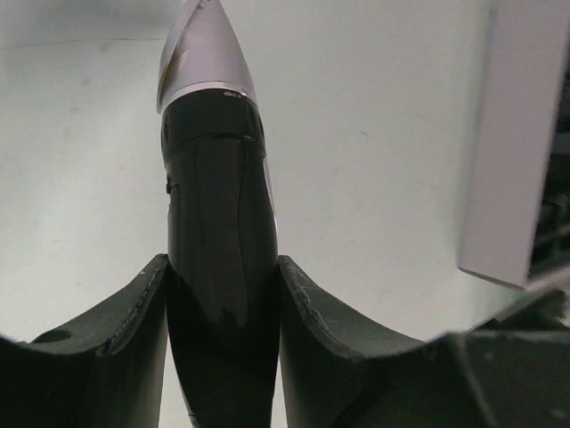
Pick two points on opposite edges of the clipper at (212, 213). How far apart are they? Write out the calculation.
Physical span ≈ 3.6 cm
Edges: (169, 216), (273, 211)
Apparent span = √((273 − 169)² + (216 − 211)²) = 104 px
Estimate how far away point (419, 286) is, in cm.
36.8
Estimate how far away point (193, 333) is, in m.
0.118
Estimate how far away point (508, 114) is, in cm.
34.2
